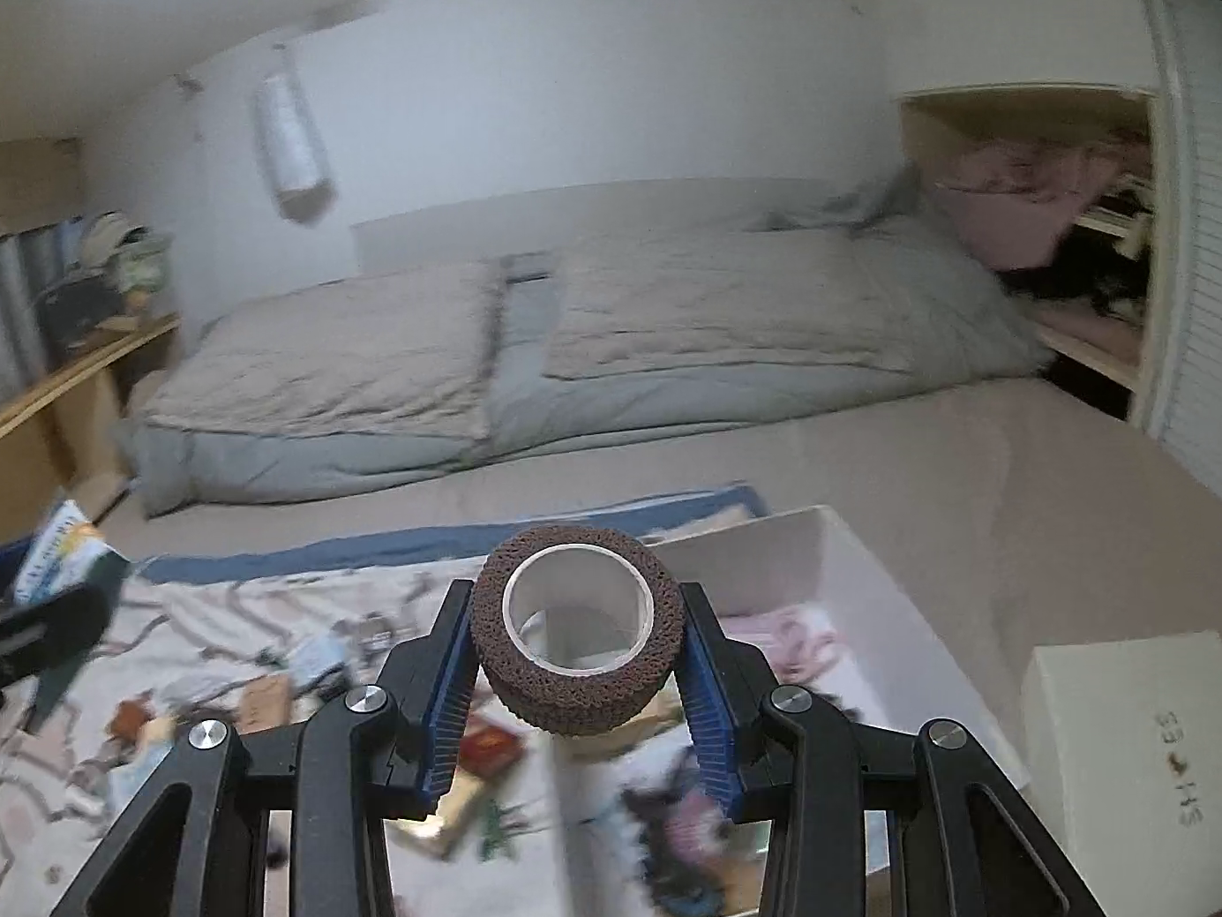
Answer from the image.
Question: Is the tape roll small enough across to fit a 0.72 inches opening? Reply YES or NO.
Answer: NO

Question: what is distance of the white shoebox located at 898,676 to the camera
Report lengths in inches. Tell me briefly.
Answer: Depth: 13.2 inches.

